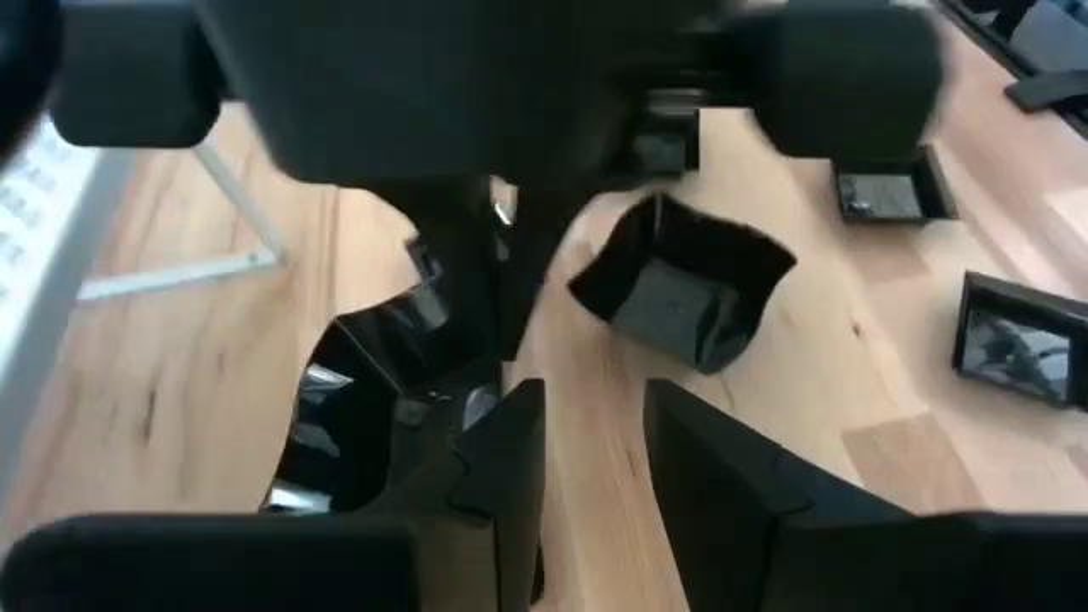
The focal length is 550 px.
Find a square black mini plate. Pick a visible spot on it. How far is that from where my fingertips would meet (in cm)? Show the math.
Where the fingertips would meet: at (598, 407), depth ≈ 11.0 cm
Square black mini plate: at (893, 192), depth ≈ 32.3 cm
Ahead = object depth - fingertip depth = 32.3 - 11.0 = 21.3 cm
Right of the fingertips ≈ 19.4 cm
Down from the fingertips ≈ -8.9 cm
Total distance = sqrt(ahead^2 + right^2 + down^2) = sqrt(21.3^2 + 19.4^2 + (-8.9)^2) = 30.2 cm
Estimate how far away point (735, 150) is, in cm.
36.7
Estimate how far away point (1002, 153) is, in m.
0.343
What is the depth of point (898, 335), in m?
0.280
